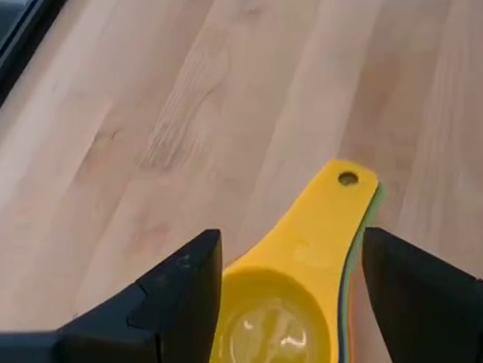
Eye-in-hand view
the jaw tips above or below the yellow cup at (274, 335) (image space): Above.
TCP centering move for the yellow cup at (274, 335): Left 0.3 centimetres; down 7.7 centimetres.
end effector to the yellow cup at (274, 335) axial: 5.7 centimetres.
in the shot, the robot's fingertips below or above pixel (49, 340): Above.
